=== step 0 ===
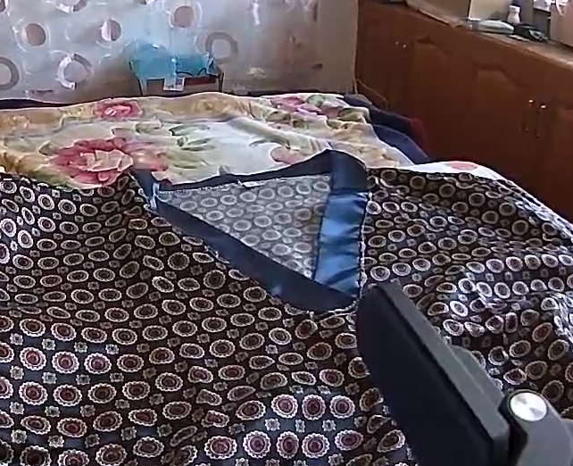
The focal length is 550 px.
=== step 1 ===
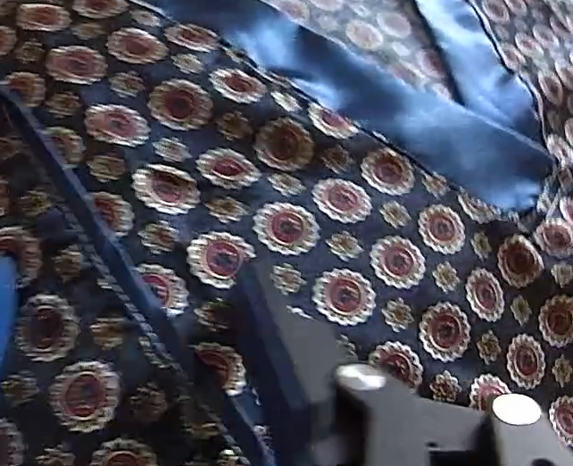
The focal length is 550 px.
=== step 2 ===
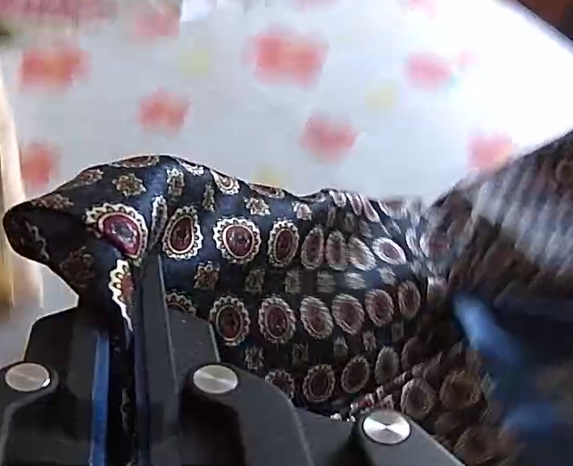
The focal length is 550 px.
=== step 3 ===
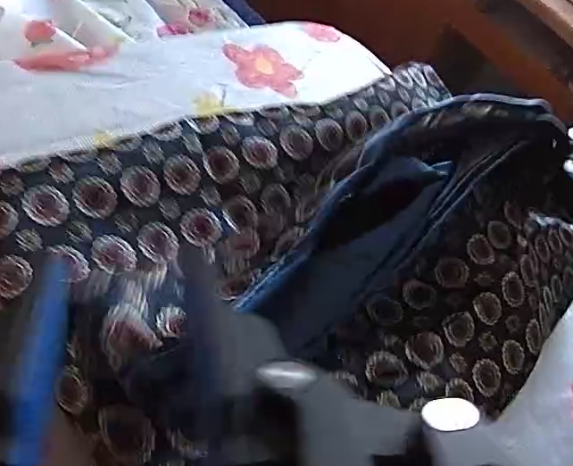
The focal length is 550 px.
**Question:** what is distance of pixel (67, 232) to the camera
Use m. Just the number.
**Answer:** 0.19

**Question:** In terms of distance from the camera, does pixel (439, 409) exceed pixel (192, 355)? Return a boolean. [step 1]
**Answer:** false

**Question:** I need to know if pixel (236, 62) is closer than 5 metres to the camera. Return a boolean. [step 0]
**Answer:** true

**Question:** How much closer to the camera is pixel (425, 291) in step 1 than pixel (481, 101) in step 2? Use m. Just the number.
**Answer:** 0.26

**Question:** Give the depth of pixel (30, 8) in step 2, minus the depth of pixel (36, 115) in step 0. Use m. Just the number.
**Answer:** -0.44

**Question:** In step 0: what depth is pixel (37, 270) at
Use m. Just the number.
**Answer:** 0.37

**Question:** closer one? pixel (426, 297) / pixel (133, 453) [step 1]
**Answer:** pixel (133, 453)

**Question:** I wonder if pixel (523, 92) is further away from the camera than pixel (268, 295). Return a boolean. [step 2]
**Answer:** true

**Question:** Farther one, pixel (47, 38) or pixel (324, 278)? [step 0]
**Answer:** pixel (47, 38)

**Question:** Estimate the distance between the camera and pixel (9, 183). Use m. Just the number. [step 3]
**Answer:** 0.18

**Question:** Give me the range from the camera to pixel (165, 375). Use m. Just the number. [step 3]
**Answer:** 0.14

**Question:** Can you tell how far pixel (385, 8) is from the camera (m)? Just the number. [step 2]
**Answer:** 0.49

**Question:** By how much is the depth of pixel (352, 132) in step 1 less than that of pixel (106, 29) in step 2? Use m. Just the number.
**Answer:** 0.22

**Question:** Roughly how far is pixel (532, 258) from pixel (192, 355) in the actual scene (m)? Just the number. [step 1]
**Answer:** 0.11

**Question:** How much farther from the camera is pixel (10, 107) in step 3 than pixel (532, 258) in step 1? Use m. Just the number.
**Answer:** 0.06

